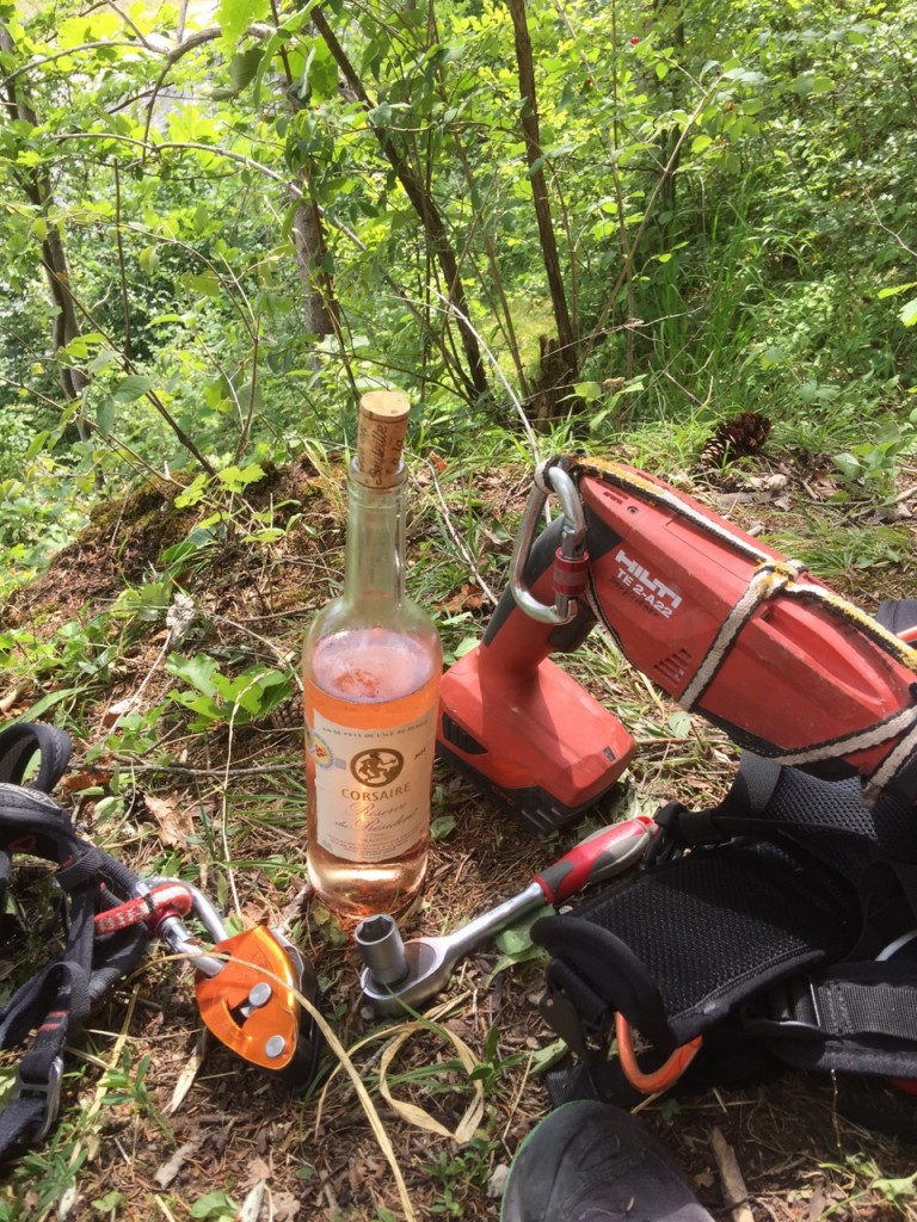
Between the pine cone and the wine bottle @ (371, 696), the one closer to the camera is the wine bottle.
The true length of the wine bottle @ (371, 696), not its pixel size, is 26.7 cm.
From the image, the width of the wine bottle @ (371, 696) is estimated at 6.7 cm.
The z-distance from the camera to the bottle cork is 40.7 cm.
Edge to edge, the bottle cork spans 2.0 cm.
